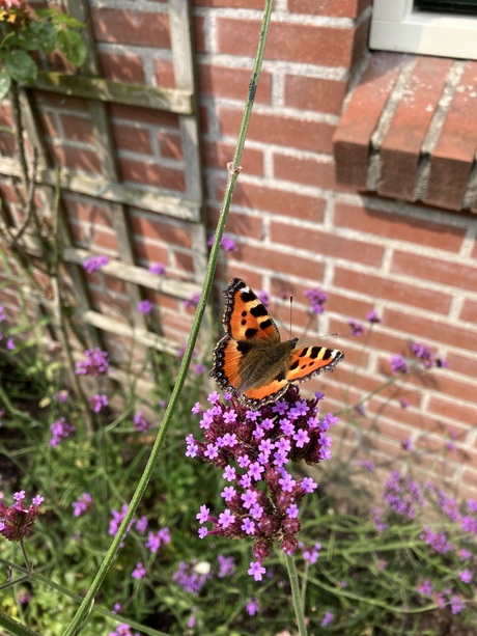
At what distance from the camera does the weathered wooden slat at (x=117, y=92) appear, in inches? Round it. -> approximately 44 in
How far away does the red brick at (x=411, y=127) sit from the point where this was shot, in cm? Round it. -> approximately 94 cm
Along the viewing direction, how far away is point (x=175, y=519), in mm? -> approximately 1349 mm
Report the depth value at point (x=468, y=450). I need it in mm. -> approximately 1218 mm
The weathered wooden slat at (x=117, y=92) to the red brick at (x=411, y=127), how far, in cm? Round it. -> approximately 44 cm
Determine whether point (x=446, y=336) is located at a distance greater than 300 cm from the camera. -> no
